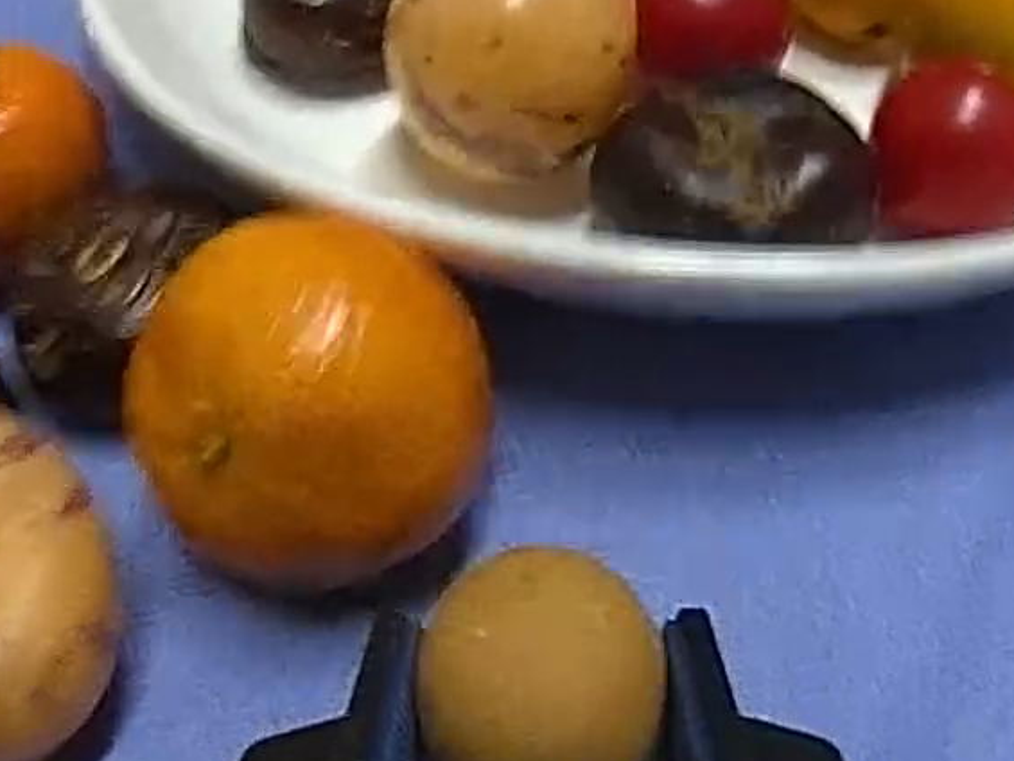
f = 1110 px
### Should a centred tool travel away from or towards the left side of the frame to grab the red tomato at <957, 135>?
Away from.

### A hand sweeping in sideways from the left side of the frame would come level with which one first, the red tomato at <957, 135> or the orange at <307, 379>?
The orange.

